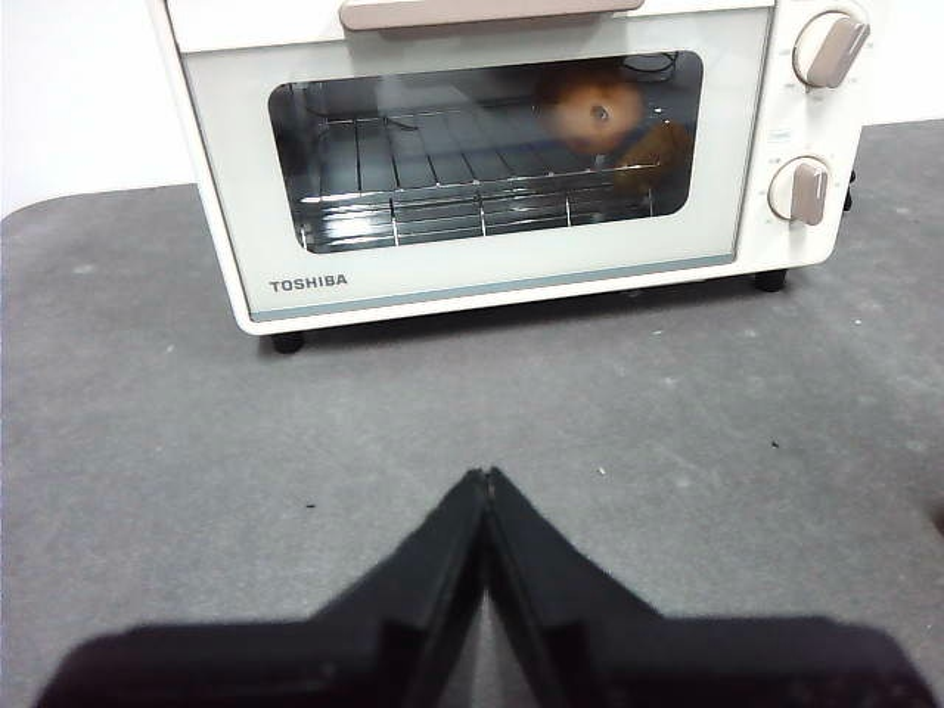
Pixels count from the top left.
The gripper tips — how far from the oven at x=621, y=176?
Close to 28.7 cm.
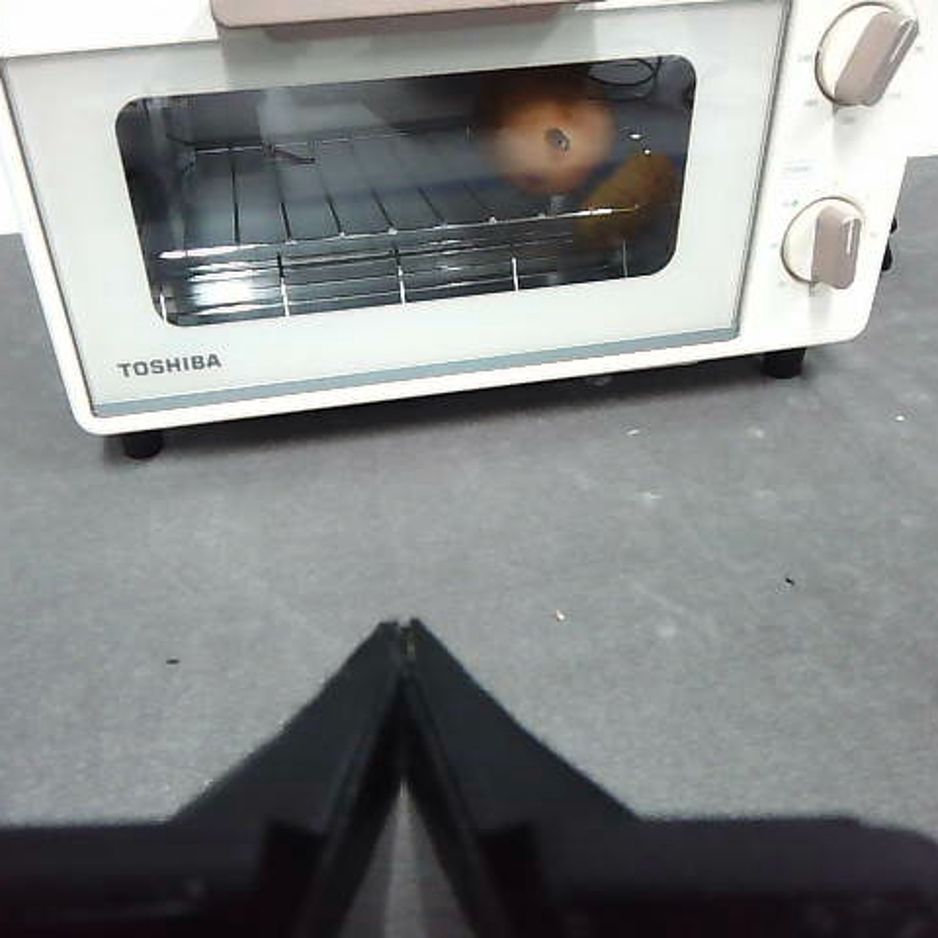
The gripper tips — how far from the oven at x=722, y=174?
Close to 31.2 cm.
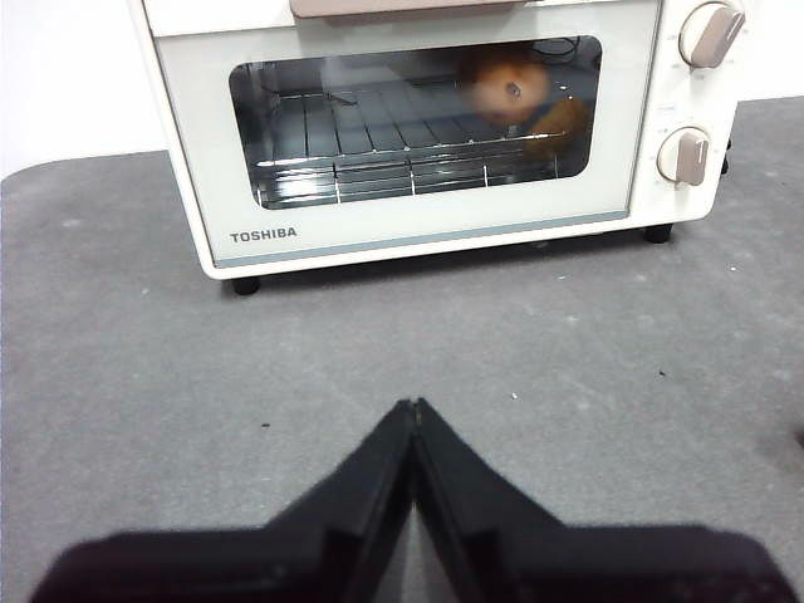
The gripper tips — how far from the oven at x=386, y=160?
Close to 26.3 cm.
